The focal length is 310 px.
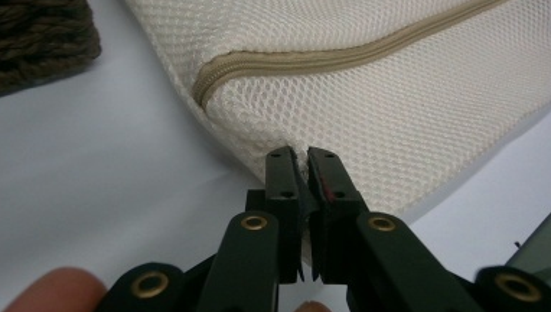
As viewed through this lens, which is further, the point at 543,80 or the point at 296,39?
the point at 543,80

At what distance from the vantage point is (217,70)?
102mm

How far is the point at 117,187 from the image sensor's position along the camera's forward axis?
104 millimetres

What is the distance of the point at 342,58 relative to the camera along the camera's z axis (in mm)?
143

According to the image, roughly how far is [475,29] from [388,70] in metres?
0.08

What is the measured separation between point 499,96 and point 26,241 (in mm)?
228

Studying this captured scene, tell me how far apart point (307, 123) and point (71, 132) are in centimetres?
8.3

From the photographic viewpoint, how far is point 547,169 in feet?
0.56

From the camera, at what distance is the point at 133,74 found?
12.5 centimetres

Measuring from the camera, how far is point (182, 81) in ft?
0.35

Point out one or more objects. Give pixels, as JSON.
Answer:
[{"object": "mesh", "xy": [397, 94]}]

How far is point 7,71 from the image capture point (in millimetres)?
101

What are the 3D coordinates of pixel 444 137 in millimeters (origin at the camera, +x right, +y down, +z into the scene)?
(79, -8, 147)

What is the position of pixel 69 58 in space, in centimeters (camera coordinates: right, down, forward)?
(-7.4, -3.5, 11.0)

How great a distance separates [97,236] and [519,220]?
178mm

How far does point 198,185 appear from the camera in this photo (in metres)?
0.11

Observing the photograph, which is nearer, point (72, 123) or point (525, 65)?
point (72, 123)

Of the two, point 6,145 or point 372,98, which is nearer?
point 6,145
